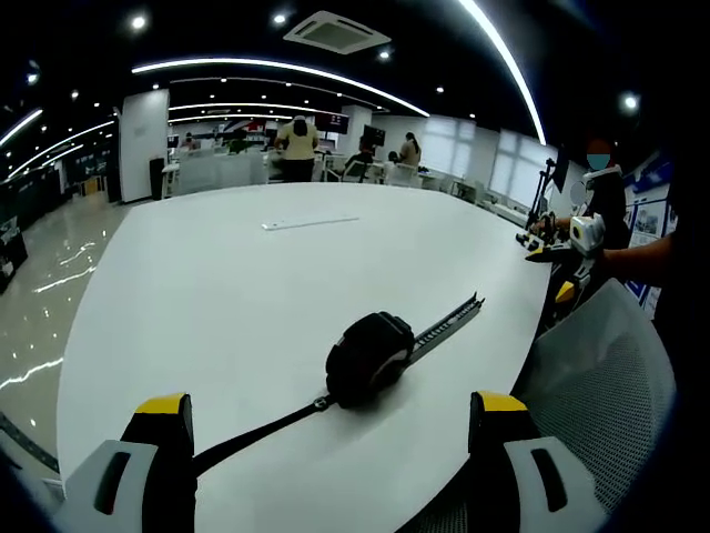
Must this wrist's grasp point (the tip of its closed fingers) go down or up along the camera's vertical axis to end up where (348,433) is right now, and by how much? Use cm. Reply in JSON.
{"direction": "down", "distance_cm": 8.5}

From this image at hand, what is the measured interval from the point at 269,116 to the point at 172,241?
7051 mm

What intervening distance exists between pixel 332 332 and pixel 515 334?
1.061ft

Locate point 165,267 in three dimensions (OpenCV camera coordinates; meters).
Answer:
(-0.351, -0.028, 0.361)

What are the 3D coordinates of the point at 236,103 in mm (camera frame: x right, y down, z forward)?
(-3078, -5008, 4715)

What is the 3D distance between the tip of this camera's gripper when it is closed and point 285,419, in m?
0.122

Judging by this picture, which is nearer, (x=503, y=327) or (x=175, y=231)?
(x=503, y=327)

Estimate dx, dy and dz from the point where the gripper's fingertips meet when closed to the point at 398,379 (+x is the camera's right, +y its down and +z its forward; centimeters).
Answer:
(5.7, 5.4, 13.4)

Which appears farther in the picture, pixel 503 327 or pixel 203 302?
pixel 503 327

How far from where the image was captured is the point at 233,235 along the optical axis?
50.4 centimetres

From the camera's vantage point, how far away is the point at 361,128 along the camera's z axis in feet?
19.553

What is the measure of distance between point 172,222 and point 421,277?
690 mm

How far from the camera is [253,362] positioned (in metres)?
0.241

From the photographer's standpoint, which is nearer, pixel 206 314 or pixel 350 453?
pixel 350 453

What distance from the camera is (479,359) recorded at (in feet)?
0.932

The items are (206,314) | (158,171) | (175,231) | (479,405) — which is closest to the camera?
(479,405)

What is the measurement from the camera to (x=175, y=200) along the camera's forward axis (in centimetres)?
74.3

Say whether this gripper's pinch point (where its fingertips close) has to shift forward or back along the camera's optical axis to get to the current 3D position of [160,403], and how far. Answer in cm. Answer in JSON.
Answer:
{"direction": "back", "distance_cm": 5.0}

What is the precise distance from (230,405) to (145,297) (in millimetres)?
255

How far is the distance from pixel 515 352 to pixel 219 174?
1.353 metres

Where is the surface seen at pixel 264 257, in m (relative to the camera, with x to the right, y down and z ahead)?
(-0.159, -0.047, 0.441)

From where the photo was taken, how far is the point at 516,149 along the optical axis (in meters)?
4.000

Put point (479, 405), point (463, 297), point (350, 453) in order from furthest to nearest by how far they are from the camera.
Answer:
point (463, 297) > point (350, 453) > point (479, 405)

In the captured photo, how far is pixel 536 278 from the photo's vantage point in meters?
0.574

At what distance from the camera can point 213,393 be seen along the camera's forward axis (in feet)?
0.643

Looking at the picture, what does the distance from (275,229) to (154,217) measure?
47.5cm

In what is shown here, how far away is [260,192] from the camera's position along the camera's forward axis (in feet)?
2.860
